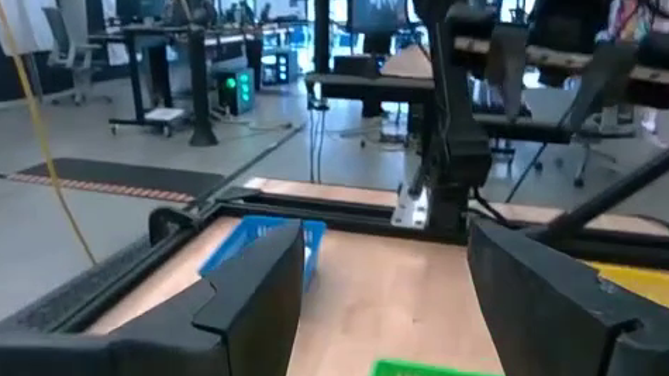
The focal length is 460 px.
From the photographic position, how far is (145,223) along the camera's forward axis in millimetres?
2635

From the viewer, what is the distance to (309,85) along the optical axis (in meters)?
1.330

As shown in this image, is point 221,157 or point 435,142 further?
point 221,157

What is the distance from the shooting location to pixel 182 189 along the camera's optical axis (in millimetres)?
3034

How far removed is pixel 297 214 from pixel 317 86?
68.2 centimetres

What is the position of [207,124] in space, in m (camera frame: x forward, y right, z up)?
(3.997, -1.105, 0.555)

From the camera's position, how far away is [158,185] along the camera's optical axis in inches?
122.49

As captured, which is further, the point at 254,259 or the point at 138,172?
the point at 138,172

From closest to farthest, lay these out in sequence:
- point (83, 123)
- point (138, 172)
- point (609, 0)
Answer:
point (609, 0), point (138, 172), point (83, 123)

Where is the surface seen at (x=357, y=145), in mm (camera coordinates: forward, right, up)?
(3948, 196, 368)

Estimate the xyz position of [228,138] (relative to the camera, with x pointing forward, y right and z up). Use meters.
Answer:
(4.131, -0.951, 0.447)

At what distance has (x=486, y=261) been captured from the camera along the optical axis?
10.0 centimetres

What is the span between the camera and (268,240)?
0.095 metres

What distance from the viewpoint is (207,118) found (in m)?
3.988

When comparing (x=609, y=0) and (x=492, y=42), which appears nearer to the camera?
(x=609, y=0)

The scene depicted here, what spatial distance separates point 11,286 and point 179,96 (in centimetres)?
309.6

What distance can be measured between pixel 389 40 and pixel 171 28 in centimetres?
301.7

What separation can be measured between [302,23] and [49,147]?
8.842 ft

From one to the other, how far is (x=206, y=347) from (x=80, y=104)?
6.050 meters

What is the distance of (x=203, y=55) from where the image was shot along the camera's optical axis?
386.7 cm

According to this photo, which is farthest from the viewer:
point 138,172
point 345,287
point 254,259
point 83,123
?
point 83,123

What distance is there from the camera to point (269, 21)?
4.807 metres

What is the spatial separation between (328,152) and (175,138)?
143.3cm
